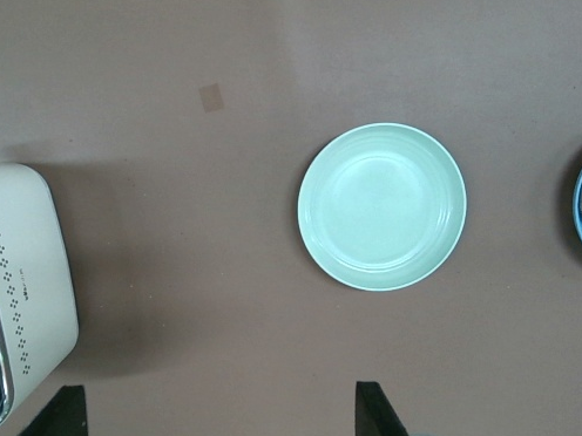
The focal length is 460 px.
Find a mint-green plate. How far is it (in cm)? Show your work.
Position in the image: (383, 204)
Endpoints: (298, 206), (466, 206)
Size in pixels = 466 - 298 = 168 px
True size ≈ 20.1 cm
Depth = focal length * true size / size in pixels = 460 * 20.1 / 168 = 55.0 cm
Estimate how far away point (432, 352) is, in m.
0.584
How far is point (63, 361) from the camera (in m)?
0.587
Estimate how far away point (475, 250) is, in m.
0.566
